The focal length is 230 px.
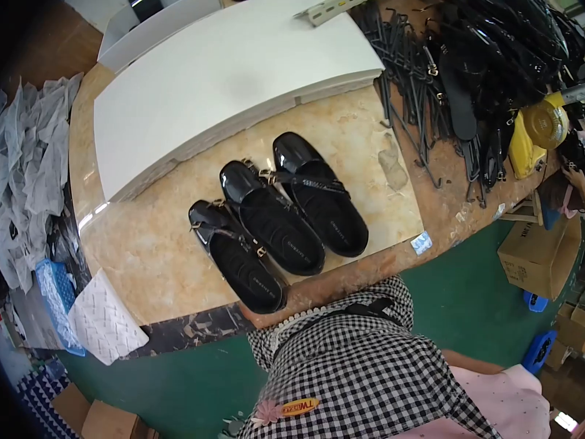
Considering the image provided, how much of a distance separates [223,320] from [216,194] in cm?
25.0

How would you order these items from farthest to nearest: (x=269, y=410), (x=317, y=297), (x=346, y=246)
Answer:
(x=317, y=297), (x=346, y=246), (x=269, y=410)

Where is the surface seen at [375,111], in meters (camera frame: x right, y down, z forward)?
(0.148, -0.203, 0.361)

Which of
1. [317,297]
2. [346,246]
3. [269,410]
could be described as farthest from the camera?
[317,297]

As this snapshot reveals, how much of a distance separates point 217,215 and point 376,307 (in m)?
0.34

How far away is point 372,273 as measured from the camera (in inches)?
15.28

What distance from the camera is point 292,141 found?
1.152ft

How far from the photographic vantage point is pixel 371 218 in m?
0.38

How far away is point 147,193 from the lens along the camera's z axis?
1.250 ft

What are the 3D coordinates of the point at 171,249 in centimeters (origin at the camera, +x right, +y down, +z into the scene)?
(-24.0, 5.7, 39.2)

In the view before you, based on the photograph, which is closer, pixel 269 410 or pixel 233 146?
pixel 269 410

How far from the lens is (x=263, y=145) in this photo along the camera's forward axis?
37.4 centimetres

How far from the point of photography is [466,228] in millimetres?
381

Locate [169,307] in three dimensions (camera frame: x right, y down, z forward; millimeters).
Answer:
(-267, 183, 401)

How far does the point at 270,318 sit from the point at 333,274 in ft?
0.49

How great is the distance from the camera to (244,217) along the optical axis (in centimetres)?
37.0

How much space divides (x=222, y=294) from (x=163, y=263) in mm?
139

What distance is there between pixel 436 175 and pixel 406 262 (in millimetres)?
186

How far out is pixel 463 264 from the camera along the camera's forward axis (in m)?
1.10

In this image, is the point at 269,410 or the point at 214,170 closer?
the point at 269,410

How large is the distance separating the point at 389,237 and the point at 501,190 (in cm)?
37.4

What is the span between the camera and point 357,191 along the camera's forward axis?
0.38 m

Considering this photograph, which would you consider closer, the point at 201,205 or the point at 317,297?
the point at 201,205
